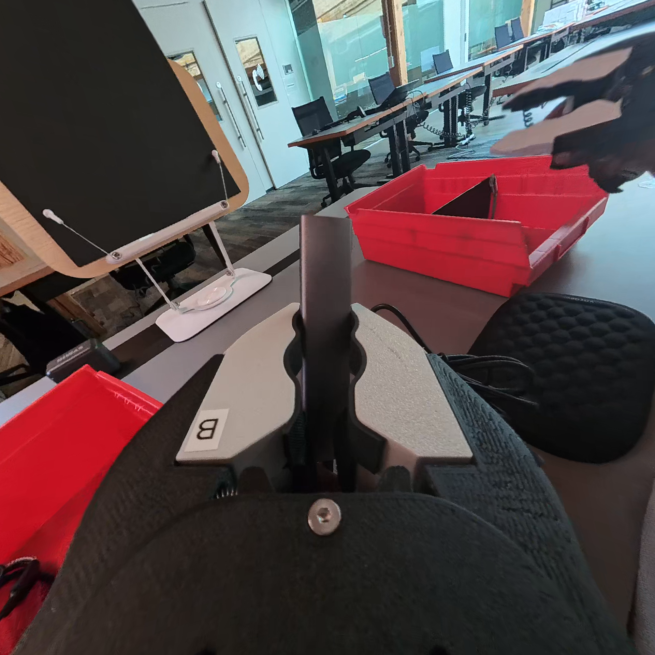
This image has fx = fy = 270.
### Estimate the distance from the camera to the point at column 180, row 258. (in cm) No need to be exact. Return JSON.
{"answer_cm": 184}

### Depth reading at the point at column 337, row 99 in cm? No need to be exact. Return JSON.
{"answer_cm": 479}

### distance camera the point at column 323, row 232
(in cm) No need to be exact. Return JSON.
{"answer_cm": 11}

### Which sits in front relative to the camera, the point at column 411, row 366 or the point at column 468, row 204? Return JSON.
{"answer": "point at column 411, row 366"}

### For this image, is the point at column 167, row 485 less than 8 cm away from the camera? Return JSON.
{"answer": true}

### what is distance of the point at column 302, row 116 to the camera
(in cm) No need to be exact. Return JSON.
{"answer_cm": 274}

